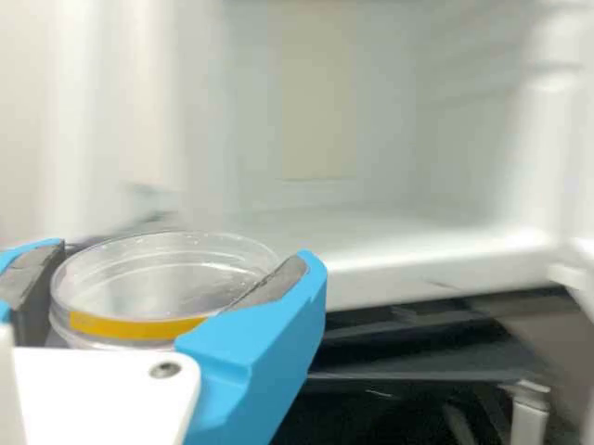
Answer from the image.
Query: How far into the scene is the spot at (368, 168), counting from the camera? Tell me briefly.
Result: I'd say 22.8 inches.
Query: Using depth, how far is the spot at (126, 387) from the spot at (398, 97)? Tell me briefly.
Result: 22.0 inches or so.
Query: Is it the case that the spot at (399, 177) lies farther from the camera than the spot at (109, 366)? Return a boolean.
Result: True
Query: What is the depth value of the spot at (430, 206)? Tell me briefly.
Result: The spot at (430, 206) sits about 20.6 inches away.
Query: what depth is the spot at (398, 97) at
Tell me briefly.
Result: Looks like 22.1 inches.
